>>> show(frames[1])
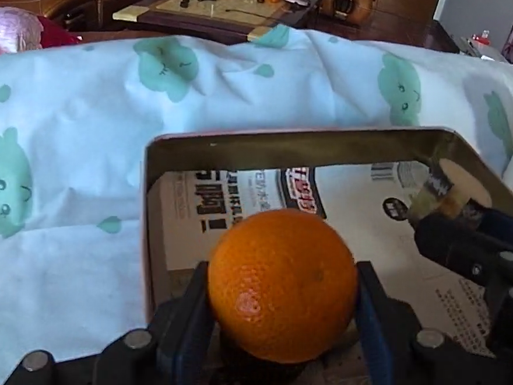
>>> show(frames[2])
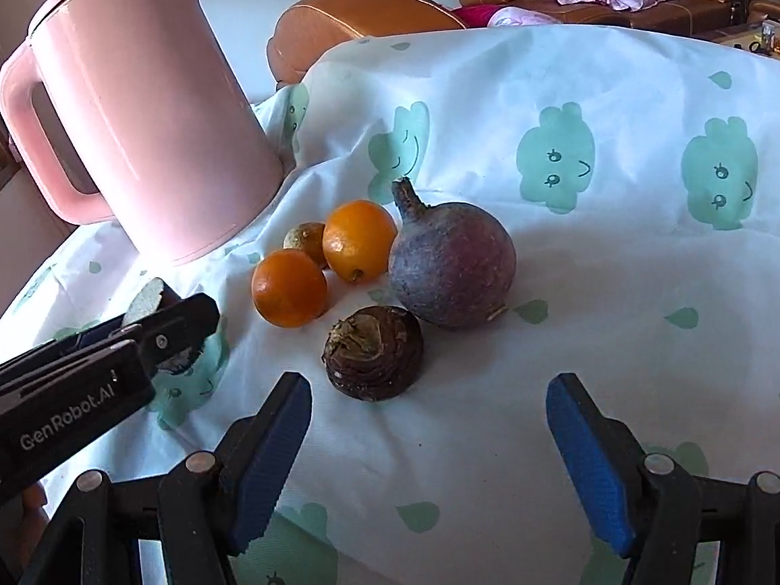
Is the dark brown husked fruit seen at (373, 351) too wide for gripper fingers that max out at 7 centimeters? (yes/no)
no

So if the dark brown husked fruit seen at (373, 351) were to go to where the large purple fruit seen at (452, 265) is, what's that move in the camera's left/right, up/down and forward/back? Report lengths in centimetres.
2.8 centimeters right, then 3.0 centimeters up, then 0.3 centimeters back

